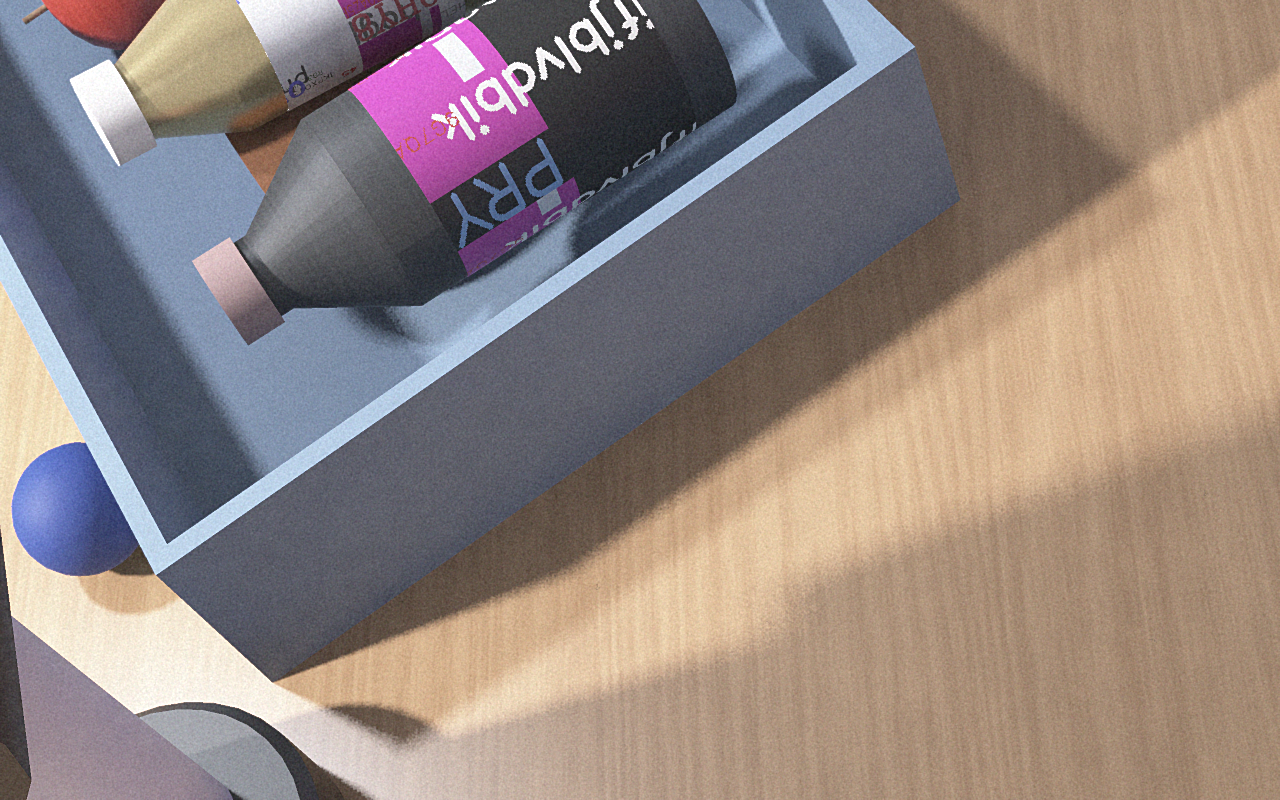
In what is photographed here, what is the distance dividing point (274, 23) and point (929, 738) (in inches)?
11.35

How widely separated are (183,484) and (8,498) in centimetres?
7.0

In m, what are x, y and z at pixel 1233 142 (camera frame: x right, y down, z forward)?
(0.180, -0.078, 0.655)

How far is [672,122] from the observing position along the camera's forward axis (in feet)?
2.106

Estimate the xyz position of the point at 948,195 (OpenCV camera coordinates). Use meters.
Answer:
(0.096, -0.064, 0.669)

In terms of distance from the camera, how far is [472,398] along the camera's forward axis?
61.6cm

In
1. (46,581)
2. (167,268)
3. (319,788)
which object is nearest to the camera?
(319,788)

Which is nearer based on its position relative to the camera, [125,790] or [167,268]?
[125,790]

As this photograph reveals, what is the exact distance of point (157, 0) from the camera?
0.781m

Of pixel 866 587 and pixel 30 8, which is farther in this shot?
pixel 30 8

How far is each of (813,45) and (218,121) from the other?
18.9cm

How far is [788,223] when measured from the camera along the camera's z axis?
0.637m

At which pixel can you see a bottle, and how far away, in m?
[244,63], 0.653 m

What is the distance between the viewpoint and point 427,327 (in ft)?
2.321

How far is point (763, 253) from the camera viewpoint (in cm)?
64.1

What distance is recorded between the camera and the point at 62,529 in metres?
0.667

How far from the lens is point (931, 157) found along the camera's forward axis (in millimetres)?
652

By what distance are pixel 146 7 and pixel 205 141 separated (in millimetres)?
53
